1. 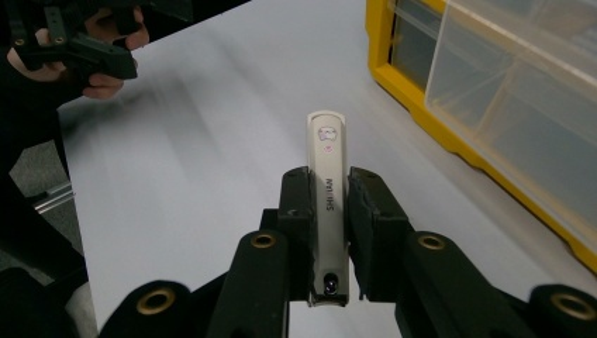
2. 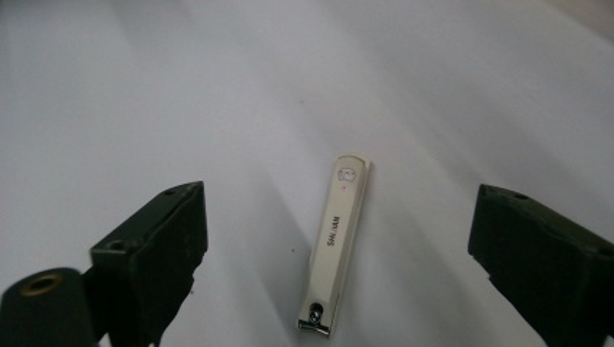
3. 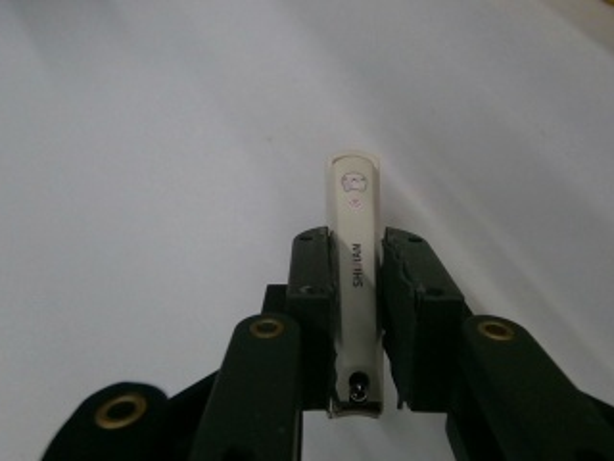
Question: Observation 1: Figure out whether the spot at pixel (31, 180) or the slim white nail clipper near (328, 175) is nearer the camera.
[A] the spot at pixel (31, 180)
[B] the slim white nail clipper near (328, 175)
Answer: B

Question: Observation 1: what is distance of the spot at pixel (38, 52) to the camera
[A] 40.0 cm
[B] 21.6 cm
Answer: B

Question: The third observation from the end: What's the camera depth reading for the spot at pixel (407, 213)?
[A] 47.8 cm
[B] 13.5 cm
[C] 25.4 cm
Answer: C

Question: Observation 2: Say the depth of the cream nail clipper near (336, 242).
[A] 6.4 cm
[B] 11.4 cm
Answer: B

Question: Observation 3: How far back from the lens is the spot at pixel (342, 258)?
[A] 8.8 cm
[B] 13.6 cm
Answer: A

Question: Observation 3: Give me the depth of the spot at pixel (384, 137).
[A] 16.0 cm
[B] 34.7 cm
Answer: A

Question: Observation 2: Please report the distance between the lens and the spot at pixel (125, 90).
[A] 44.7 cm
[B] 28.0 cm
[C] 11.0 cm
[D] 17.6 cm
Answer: D

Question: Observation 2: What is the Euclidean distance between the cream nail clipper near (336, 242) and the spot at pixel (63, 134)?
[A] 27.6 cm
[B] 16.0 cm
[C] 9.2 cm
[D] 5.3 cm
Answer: B

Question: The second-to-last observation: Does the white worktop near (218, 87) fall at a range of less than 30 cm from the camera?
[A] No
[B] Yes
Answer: B

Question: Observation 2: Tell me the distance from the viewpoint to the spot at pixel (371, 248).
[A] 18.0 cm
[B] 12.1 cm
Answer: B

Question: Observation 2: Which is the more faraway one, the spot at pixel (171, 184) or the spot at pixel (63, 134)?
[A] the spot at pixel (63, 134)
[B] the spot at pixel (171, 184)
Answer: A

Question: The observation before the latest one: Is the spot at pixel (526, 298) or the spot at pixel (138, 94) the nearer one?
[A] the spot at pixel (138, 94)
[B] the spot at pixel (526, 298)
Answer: B

